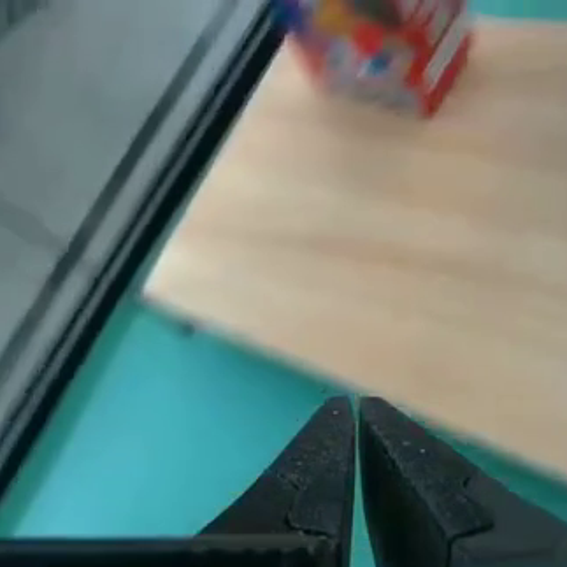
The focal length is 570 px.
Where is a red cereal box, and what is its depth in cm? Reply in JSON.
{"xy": [381, 46], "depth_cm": 23.9}
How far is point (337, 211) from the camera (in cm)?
27.5
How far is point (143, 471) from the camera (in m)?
0.31
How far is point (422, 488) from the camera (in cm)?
6.9
